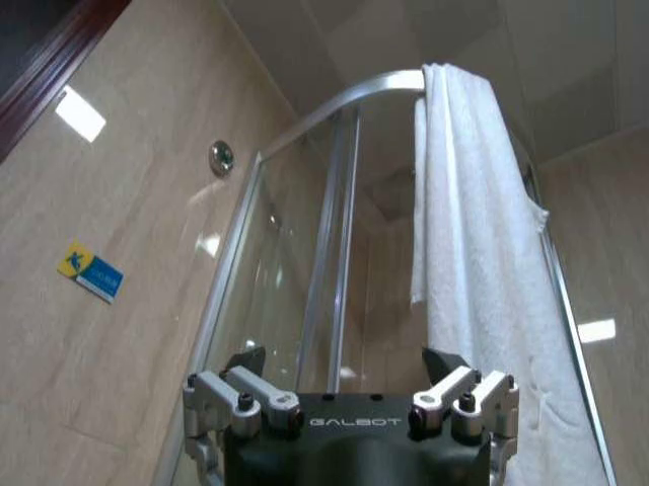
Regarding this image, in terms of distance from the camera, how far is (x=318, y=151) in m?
1.06

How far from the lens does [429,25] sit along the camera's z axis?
3.937 ft

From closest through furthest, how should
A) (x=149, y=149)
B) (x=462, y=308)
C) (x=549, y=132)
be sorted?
(x=462, y=308) → (x=149, y=149) → (x=549, y=132)

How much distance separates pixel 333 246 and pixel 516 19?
957 millimetres

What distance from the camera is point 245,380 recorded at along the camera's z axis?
0.14m

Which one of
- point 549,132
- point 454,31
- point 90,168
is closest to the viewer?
point 90,168

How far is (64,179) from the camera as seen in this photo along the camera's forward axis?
0.73m

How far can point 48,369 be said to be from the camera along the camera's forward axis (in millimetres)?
639

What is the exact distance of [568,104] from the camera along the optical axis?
1.31 metres

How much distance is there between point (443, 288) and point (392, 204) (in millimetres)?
915

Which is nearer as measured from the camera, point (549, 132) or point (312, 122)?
point (312, 122)

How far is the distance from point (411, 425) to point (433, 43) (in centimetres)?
133.4

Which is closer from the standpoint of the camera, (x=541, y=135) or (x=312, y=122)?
(x=312, y=122)

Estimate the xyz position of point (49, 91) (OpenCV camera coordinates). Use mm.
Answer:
(-628, -264, 739)

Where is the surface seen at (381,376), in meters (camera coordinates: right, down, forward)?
(0.248, 0.442, 1.511)

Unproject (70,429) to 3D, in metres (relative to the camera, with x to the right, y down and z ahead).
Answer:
(-0.510, 0.271, 0.648)

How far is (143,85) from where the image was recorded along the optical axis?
36.76 inches

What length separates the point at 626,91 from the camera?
4.102 feet

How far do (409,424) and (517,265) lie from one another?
0.58 m

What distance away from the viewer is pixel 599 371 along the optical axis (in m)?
1.07

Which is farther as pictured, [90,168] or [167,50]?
[167,50]

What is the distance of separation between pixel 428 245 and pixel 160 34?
0.94 metres

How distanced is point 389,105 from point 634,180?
3.251 feet
